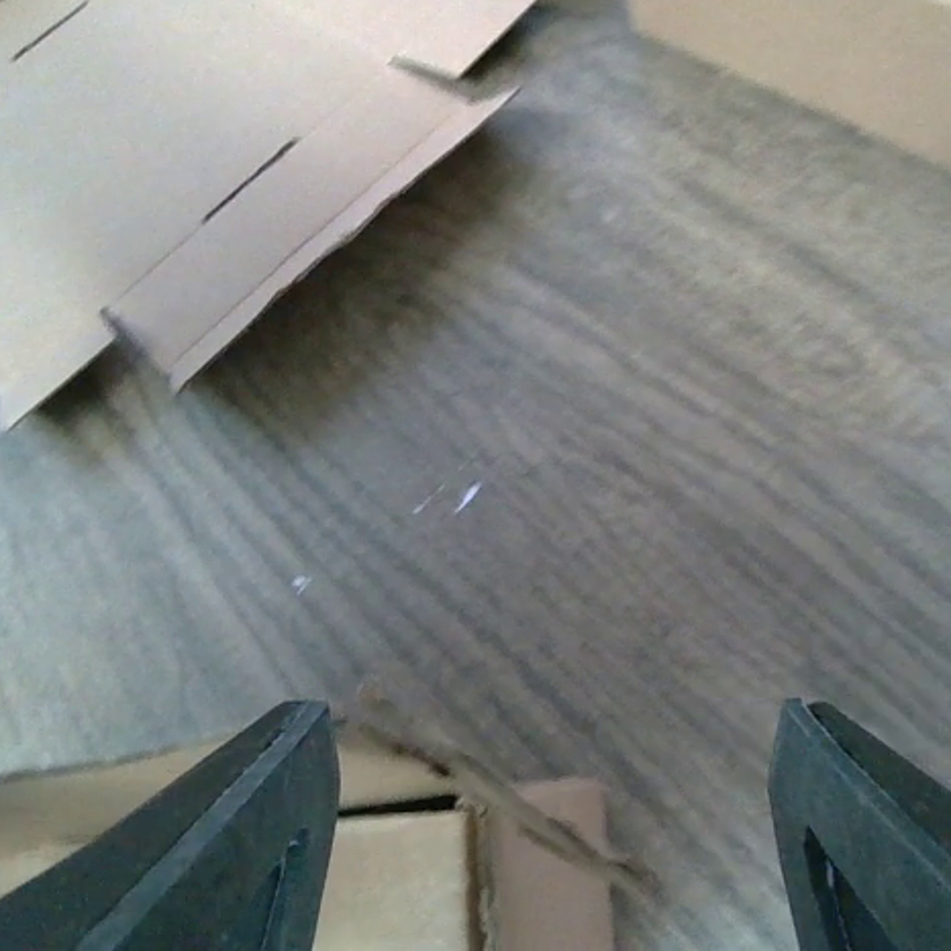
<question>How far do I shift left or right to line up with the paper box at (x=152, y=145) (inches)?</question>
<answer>left by 8.3 inches</answer>
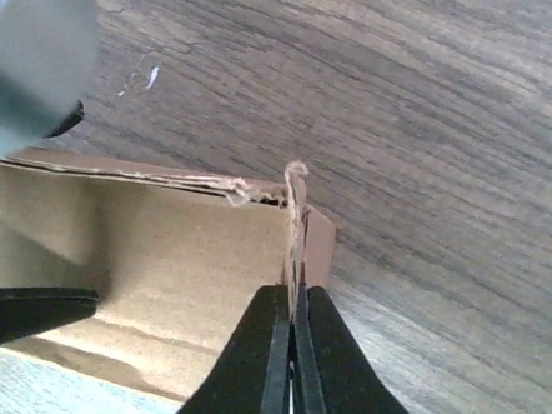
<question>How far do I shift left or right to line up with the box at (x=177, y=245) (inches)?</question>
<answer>left by 1.1 inches</answer>
